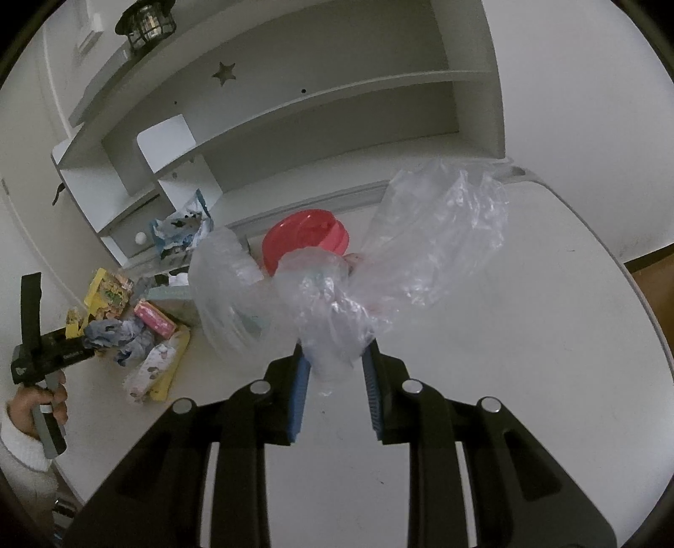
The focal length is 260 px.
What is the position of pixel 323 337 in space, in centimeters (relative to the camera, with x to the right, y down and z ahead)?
(-0.6, 2.5, 10.8)

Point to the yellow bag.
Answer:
(107, 290)

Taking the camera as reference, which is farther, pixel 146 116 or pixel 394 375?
pixel 146 116

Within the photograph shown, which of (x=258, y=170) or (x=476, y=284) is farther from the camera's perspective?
(x=258, y=170)

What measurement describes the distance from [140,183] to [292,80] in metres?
0.41

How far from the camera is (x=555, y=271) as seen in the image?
0.14 metres

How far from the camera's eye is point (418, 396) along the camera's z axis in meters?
0.07

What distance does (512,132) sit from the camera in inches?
15.12

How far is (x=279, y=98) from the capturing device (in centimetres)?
35.0

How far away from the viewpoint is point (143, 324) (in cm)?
20.9

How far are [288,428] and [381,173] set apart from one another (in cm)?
32.2

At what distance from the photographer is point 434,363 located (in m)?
0.14

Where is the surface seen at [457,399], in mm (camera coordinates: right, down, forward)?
(65, 64, 118)

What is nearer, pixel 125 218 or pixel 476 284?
pixel 476 284

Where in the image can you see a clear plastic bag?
(421,244)

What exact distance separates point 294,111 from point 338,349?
27.3 centimetres

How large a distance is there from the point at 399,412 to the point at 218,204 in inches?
18.63

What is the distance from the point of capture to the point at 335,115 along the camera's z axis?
1.219 feet

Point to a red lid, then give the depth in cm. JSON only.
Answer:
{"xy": [308, 235], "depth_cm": 22.9}

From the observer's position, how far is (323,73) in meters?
0.32
